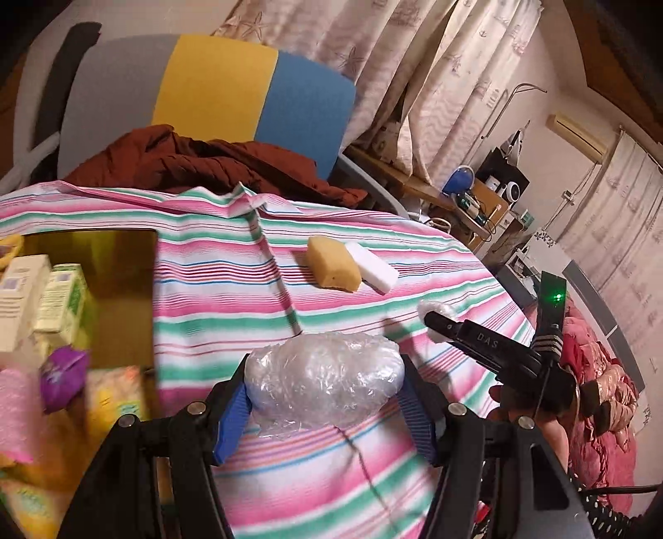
[request] Depth estimate for the spot at 373,302, please. Round it.
[reply] The spot at 373,302 has a depth from the camera of 34 cm.
[request] Not the pixel distance, the real one: how far is the spot at 463,308 from the spot at 224,224? Round it.
[reply] Straight-line distance, the spot at 463,308 to the spot at 224,224: 45 cm.
[request] How far are the spot at 456,104 and the spot at 390,113 from each other? Round it.
[reply] In the real scene, the spot at 456,104 and the spot at 390,113 are separated by 48 cm, point to point.
[request] Estimate the camera's range to the spot at 456,104. Round it.
[reply] The spot at 456,104 appears at a camera distance of 107 cm.
